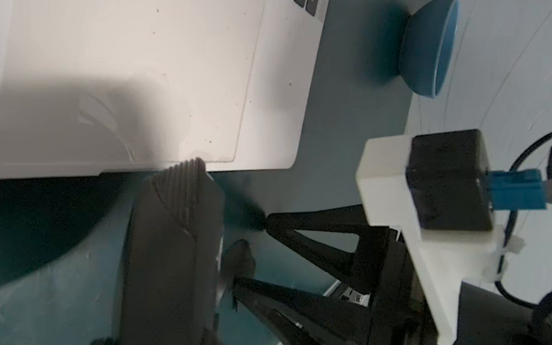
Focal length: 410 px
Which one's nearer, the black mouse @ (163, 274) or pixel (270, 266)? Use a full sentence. When the black mouse @ (163, 274) and pixel (270, 266) are compared by distance to the camera, the closer is the black mouse @ (163, 274).
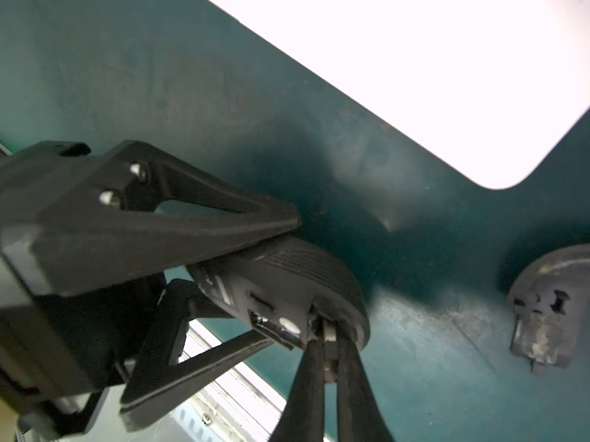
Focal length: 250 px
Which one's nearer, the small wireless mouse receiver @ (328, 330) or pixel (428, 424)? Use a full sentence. When the small wireless mouse receiver @ (328, 330) and pixel (428, 424) are compared by distance to the camera, the closer is the small wireless mouse receiver @ (328, 330).
